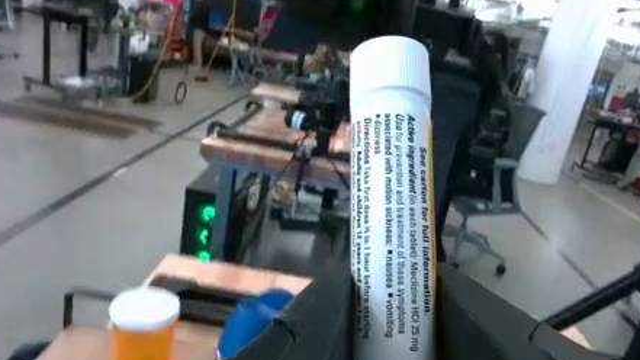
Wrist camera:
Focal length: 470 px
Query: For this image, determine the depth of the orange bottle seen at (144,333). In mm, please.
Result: 325
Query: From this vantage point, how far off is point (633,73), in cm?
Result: 526.7
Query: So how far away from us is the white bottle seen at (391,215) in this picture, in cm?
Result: 9.8
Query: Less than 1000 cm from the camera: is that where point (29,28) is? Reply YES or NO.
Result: YES
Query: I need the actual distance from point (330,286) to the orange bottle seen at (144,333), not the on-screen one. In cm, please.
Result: 27.9
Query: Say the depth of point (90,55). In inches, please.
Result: 223.7
